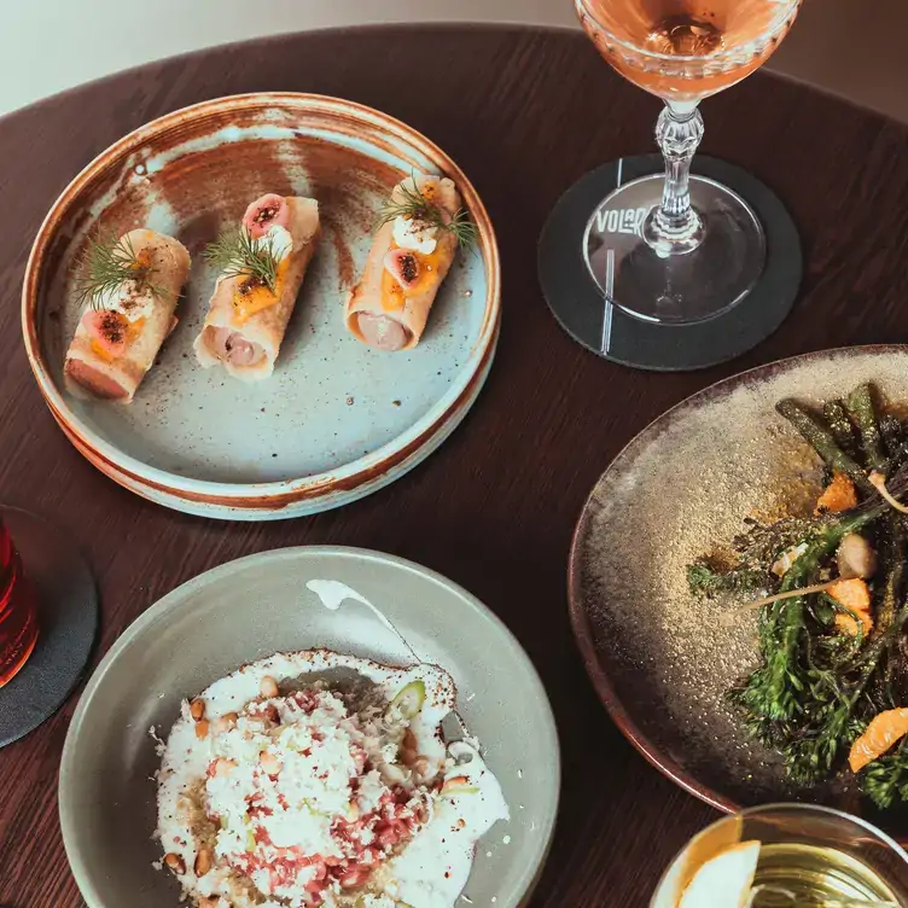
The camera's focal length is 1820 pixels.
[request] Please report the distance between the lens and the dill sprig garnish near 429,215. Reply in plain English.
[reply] Around 70.1cm.
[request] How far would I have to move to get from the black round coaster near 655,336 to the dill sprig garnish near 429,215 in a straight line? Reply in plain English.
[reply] I'd say 9.9cm.
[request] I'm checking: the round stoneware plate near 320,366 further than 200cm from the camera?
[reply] no
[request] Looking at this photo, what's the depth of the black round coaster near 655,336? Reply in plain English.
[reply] It's roughly 69.8cm from the lens.
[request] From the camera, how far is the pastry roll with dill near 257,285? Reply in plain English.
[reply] 70.2cm from the camera.
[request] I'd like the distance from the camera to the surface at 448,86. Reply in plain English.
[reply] Around 74.7cm.
